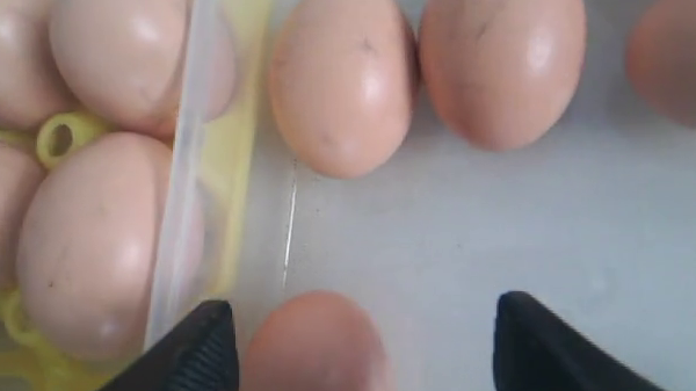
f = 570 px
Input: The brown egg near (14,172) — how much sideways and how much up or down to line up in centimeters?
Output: 9.2 cm left; 2.2 cm up.
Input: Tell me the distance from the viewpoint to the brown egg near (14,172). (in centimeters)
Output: 15.4 cm.
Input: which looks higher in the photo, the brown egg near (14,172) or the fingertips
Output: The brown egg near (14,172).
